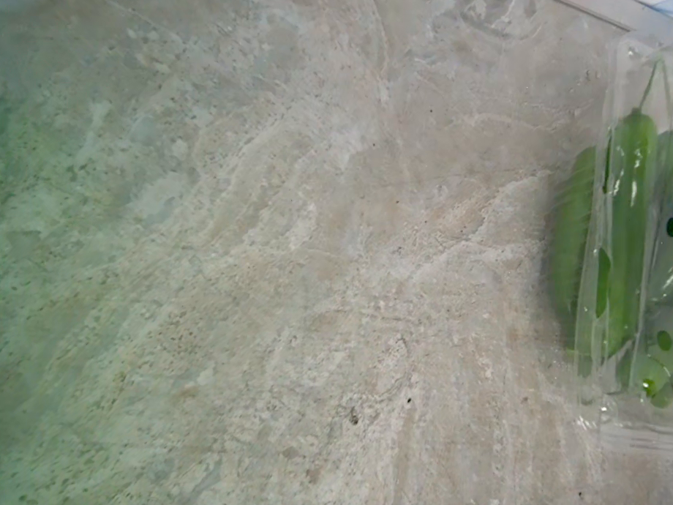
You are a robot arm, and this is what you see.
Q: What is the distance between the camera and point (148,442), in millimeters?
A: About 201mm
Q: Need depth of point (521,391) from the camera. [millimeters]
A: About 233mm
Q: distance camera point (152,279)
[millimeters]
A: About 208mm
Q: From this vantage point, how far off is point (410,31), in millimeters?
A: About 242mm
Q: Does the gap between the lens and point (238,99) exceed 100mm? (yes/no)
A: Yes
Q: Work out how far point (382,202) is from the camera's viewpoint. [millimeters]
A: About 229mm
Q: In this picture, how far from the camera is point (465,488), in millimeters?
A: About 222mm
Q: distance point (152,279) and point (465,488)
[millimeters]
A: About 160mm
